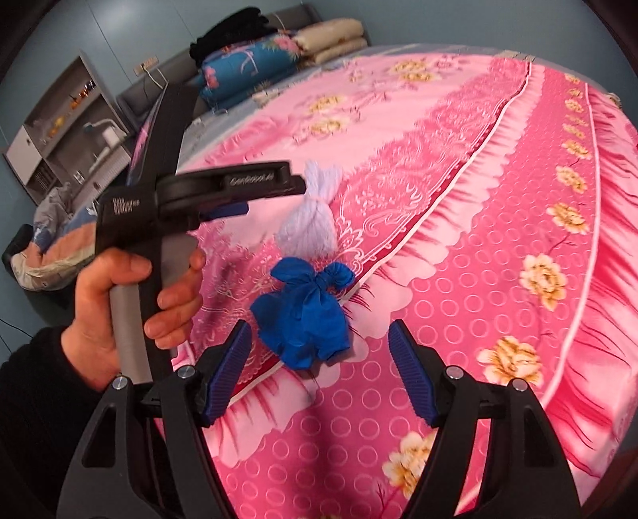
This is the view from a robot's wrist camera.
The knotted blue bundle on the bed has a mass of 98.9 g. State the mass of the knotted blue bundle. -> The knotted blue bundle has a mass of 98.9 g.
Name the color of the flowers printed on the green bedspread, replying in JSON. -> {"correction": "the bedspread is pink, not green", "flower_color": "yellowish cream"}
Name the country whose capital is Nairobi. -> Kenya
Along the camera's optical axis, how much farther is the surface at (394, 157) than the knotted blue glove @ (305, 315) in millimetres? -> 144
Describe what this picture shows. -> A hand grips a black handheld device with gripper jaws in front of a bed with a pink floral cover, on which lie a knotted blue bundle and a pale lilac one.
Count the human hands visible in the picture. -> There is one human hand visible.
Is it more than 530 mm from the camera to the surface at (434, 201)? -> no
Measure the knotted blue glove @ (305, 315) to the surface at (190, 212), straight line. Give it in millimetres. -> 99
